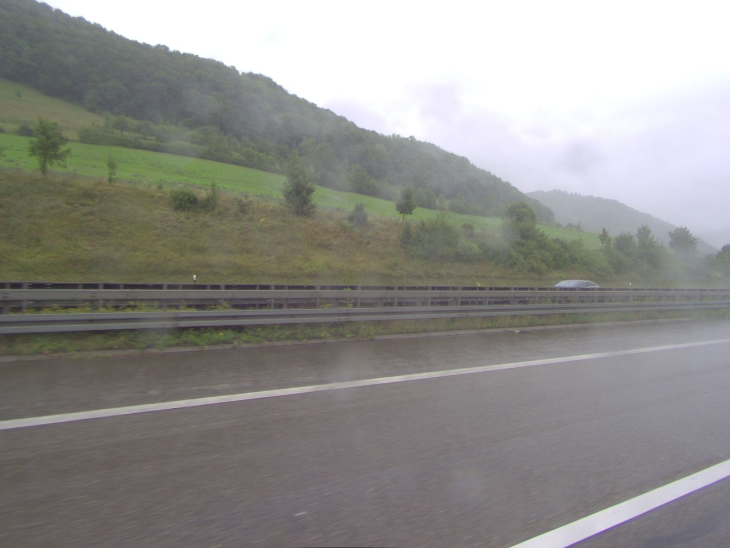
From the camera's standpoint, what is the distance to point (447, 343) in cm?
1289

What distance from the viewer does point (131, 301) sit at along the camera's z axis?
9.60 meters

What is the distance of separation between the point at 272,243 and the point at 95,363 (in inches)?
1205

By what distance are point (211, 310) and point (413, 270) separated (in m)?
33.0

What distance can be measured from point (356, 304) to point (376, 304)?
1773 mm

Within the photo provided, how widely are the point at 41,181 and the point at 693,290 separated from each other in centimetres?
4440

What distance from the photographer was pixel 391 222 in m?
52.2

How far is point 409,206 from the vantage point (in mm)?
53033

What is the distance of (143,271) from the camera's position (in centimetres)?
2909

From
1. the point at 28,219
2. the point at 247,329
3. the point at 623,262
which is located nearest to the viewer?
the point at 247,329

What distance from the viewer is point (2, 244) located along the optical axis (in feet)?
87.0

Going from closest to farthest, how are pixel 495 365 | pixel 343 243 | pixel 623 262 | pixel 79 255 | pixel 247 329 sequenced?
pixel 495 365 → pixel 247 329 → pixel 79 255 → pixel 343 243 → pixel 623 262

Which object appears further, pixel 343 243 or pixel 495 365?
pixel 343 243

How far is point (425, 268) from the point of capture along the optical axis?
42.7 m

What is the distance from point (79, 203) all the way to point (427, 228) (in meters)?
31.4

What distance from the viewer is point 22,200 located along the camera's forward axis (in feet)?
105

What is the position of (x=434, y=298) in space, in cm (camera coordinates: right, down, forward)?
(210, 72, 1371)

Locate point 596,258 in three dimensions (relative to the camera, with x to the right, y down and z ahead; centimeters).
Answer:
(3023, -191, 6010)

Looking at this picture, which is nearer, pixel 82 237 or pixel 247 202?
pixel 82 237

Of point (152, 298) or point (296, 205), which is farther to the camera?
point (296, 205)

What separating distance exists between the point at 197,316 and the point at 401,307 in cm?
521

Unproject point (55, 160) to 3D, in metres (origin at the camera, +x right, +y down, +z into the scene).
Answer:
(-26.44, -9.27, 37.53)

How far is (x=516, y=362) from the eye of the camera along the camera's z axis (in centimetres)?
841
